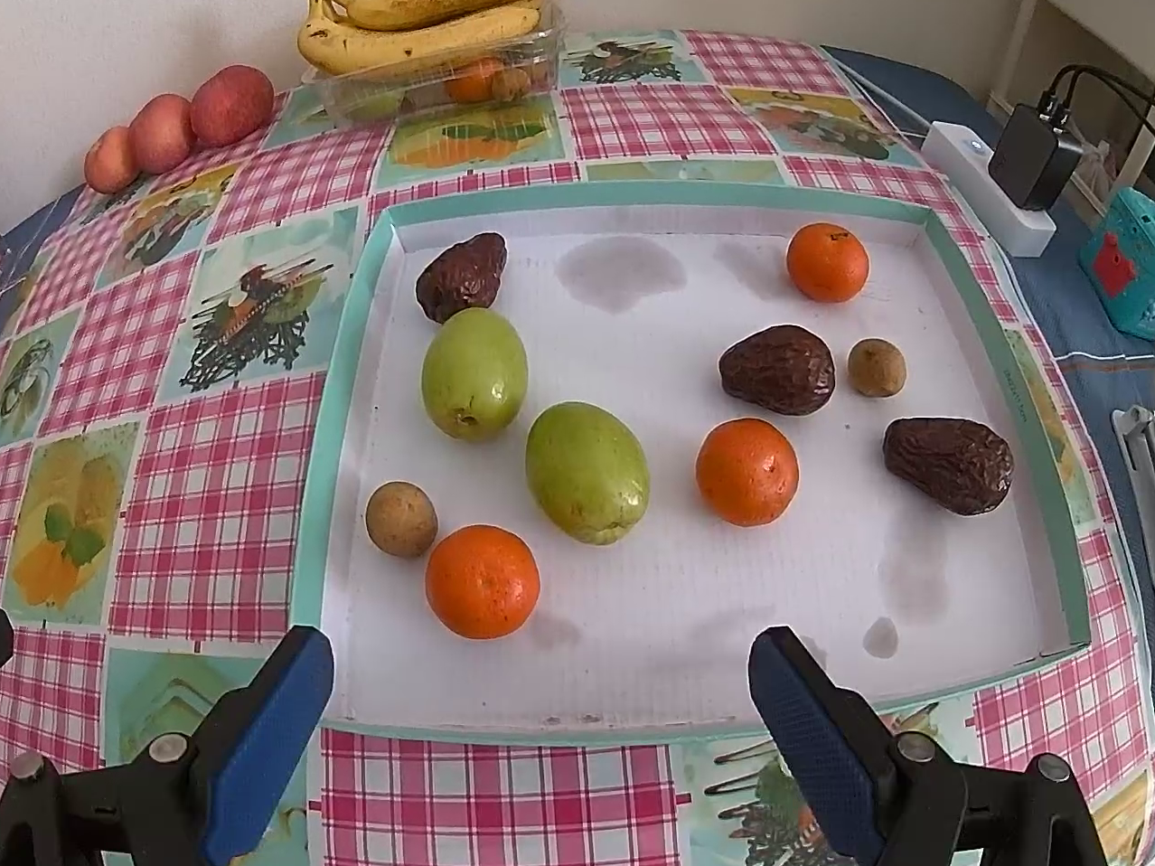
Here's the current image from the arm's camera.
Ignore everything else; how wide is the small round brown fruit located at (x=401, y=522)? Answer: 0.024 metres
Along the viewing direction, how far away is the small round brown fruit located at (x=401, y=522)? Answer: 0.179 metres
Tell me how far into the scene the tray located at (x=642, y=627) sits, measured from the camera. Answer: 0.177 metres
